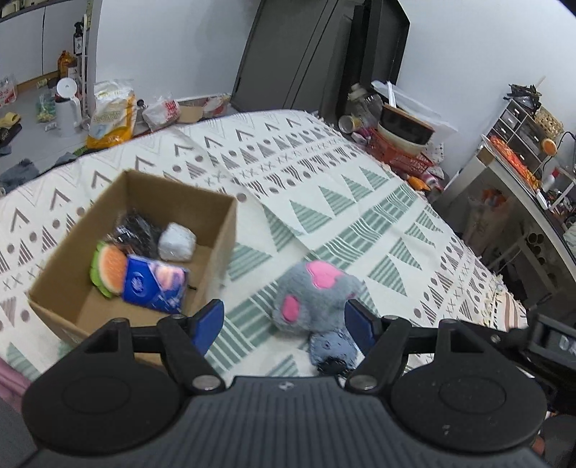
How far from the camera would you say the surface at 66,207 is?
It's 31.3cm away.

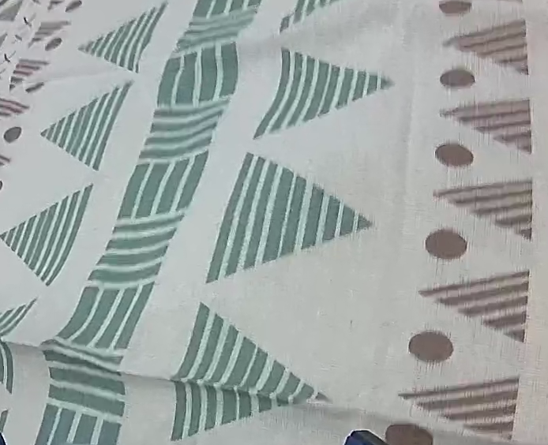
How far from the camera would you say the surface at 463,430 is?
It's 20.3cm away.

